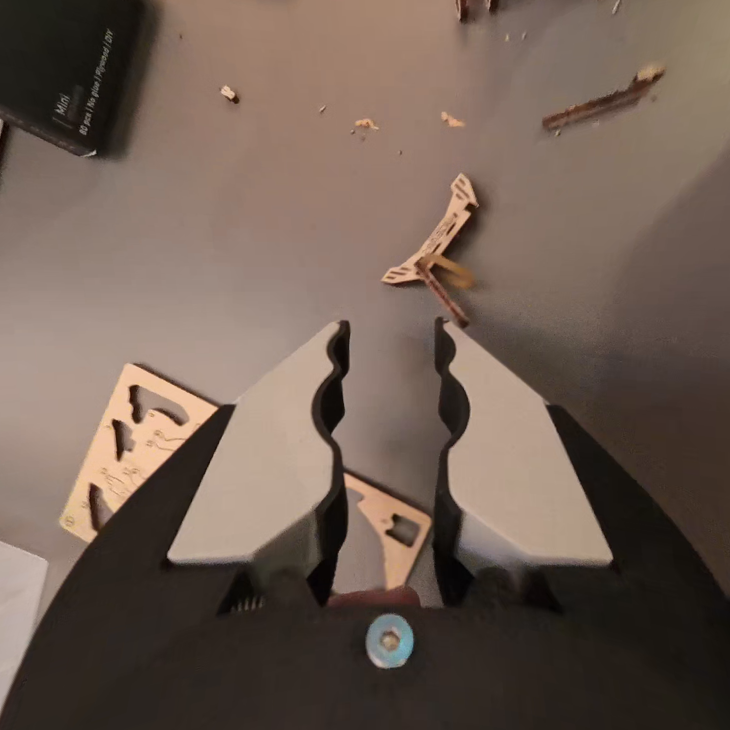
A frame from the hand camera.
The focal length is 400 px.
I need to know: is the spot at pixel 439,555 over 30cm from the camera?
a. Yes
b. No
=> b.
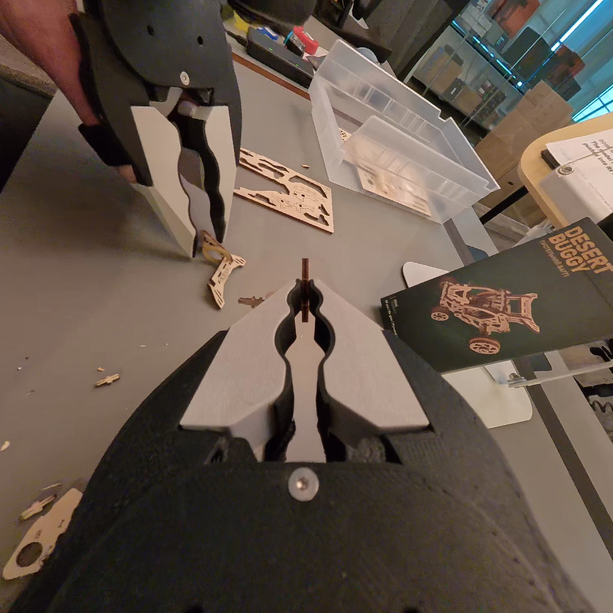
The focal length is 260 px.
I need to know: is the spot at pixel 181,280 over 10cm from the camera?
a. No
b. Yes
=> b.
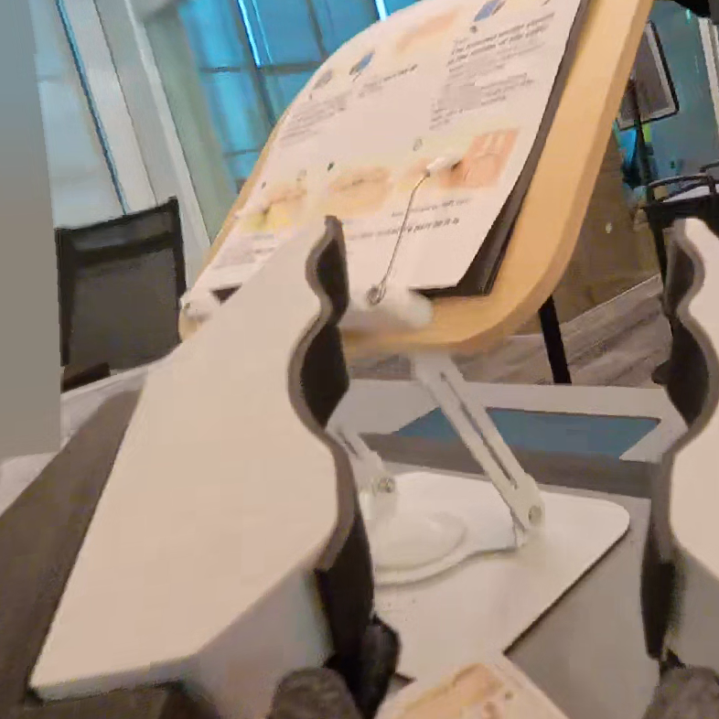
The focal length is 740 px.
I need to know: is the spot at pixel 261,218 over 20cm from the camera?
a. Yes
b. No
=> a.
